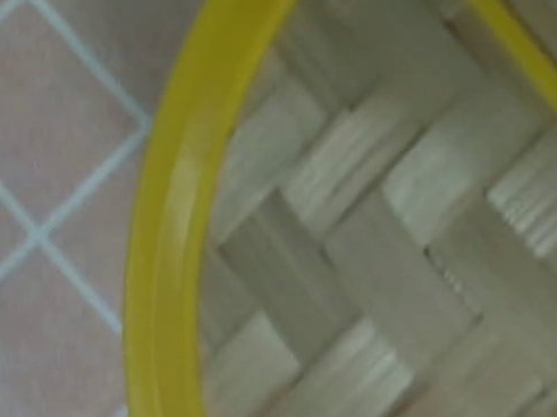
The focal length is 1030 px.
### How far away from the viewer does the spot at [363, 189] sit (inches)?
8 in.

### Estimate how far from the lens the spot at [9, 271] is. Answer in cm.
25 cm.

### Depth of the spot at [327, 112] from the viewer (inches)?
8 in.

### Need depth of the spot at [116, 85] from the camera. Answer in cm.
24 cm.

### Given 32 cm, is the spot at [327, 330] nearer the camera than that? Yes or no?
Yes.

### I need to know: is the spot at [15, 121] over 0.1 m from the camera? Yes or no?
Yes.

